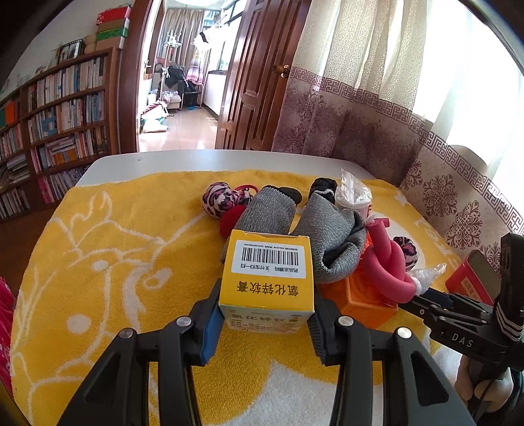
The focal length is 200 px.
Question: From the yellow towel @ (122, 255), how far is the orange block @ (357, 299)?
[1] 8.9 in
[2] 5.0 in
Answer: 1

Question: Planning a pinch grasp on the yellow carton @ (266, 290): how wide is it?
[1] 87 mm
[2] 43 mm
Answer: 2

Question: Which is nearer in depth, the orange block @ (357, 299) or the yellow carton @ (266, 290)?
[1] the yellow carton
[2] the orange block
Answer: 1

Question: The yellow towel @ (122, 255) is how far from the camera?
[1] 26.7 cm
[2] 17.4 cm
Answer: 2

